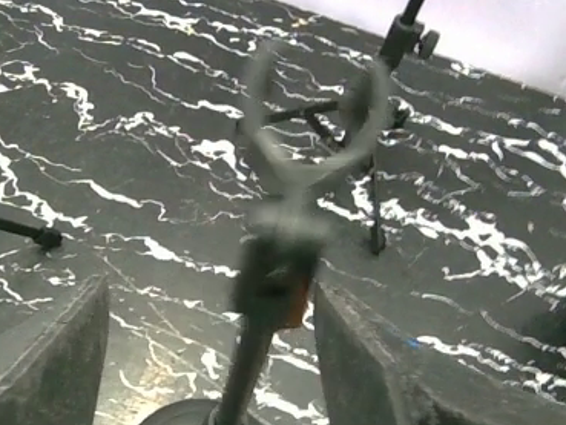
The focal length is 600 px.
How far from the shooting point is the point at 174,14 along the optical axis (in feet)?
2.181

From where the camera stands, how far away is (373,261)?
20.79 inches

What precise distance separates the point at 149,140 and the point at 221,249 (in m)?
0.131

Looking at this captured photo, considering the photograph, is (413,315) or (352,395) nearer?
(352,395)

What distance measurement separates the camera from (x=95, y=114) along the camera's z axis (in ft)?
1.809

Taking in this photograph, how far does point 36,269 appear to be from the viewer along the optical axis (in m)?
0.444

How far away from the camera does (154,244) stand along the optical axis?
0.483 m

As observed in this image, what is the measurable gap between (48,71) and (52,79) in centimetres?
1.1

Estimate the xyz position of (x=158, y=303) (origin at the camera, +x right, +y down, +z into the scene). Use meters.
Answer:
(-0.095, 0.069, 0.454)

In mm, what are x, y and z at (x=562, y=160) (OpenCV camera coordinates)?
(294, -55, 669)

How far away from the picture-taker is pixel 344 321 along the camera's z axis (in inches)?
4.58

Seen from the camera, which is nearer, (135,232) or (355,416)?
(355,416)

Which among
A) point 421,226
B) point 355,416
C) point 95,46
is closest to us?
point 355,416

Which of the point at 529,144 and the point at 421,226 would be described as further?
the point at 529,144

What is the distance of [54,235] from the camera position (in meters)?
0.451

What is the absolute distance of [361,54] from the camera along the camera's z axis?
0.702m

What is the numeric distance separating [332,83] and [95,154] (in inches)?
10.61

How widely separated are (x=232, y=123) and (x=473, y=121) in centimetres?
26.8

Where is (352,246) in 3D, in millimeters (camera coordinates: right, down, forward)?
(59, 29, 532)

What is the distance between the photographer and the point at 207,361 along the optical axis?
17.17 inches

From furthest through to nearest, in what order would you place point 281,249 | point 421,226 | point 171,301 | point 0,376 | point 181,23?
point 181,23
point 421,226
point 171,301
point 281,249
point 0,376

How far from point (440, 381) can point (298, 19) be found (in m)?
0.672

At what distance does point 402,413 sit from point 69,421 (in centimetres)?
6.3
